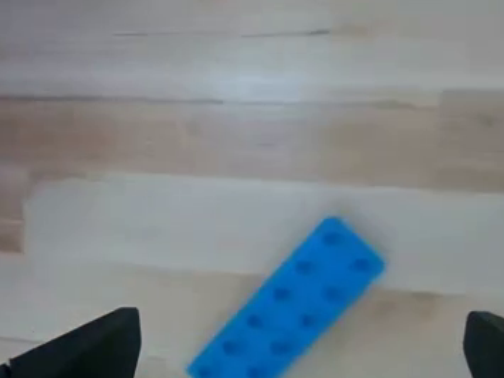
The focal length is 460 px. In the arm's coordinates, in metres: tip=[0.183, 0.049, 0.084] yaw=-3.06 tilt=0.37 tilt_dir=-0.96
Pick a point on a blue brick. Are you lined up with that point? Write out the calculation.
Blue brick: at (332, 267)
Going straight down, the gripper lands at: (327, 284)
Offset right in the image ≈ 0.003 m
Offset up in the image ≈ 0.008 m
Image right, in the arm's axes = (cos(yaw), sin(yaw)) = (cos(-3.06), sin(-3.06)) = (-0.997, -0.082)
Image up, in the arm's axes = (-sin(yaw), cos(yaw)) = (0.082, -0.997)
Move = offset right · image right + offset up · image up = 0.003 · (-0.997, -0.082) + 0.008 · (0.082, -0.997) = (-0.002, -0.008) m
Goal = tip + move = (0.183, 0.049) + (-0.002, -0.008) = (0.181, 0.041) m
Distance to move = √((-0.002)² + (-0.008)²) = 0.008 m
Lined up (within 0.02 m)? 0.008 < 0.02, so yes
